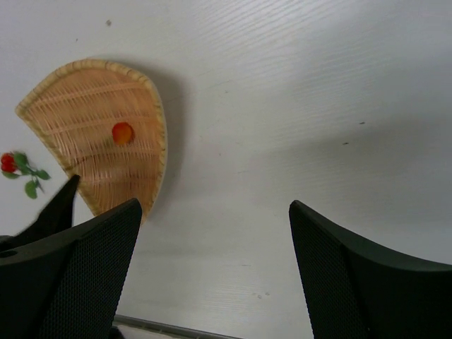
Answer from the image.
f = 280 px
(1) so is the basket at (73, 109) left of the tool tip or what
Answer in JSON.
Solution: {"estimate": true}
(2) how far is the basket at (73, 109) in front of gripper along the direction its pointing
Give it in inches. Answer in JSON.
Solution: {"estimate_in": 7.7}
